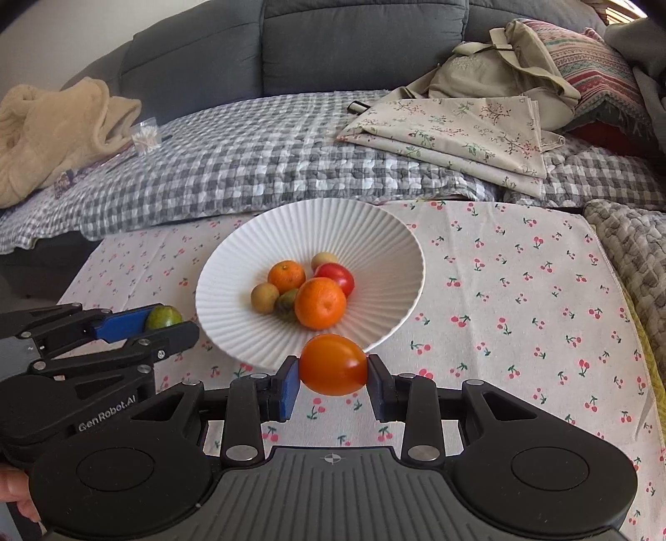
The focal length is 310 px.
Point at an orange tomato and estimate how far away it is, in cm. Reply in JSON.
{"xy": [331, 365], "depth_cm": 12.7}
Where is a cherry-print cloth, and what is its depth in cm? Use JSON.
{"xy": [521, 307], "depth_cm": 26.1}
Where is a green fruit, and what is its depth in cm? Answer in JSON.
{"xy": [162, 316], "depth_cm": 17.7}
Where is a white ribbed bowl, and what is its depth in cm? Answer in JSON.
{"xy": [378, 249], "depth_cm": 30.3}
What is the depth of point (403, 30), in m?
0.577
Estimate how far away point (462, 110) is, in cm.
44.4
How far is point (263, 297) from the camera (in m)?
0.272
